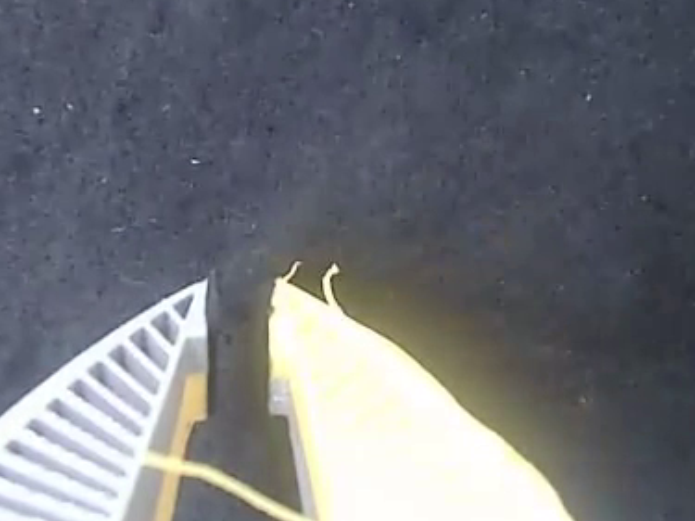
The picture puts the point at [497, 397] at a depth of 13 cm.
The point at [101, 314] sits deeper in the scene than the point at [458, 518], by 5 cm.
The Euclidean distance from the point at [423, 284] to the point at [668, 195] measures 4 cm.
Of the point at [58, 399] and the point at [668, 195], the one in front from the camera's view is the point at [58, 399].
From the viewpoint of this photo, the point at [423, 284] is 13 cm away.
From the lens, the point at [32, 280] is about 14 cm away.
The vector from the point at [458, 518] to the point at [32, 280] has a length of 8 cm.
